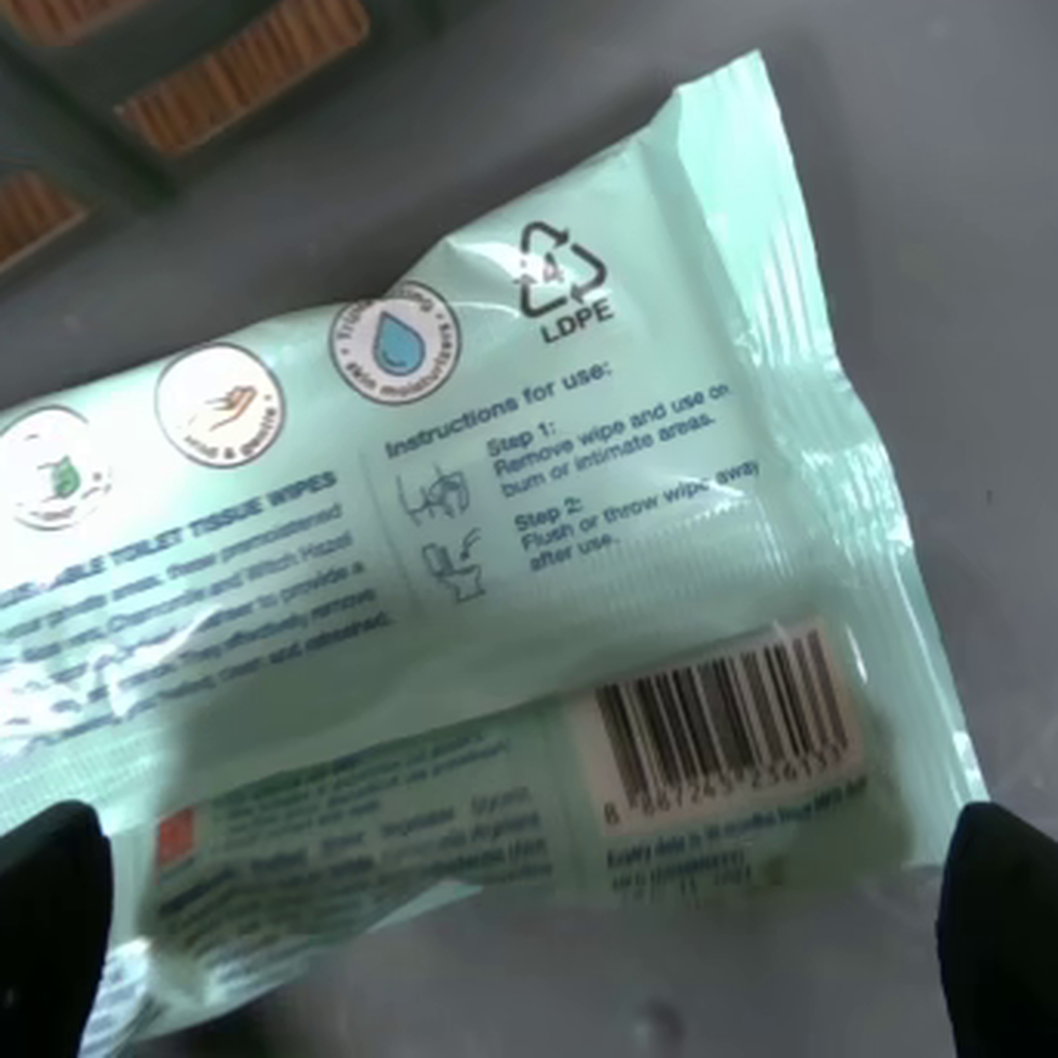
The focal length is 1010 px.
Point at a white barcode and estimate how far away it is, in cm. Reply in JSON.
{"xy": [723, 732], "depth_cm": 10.3}
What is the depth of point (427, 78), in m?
0.118
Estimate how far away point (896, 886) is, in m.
0.121
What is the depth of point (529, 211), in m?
0.105
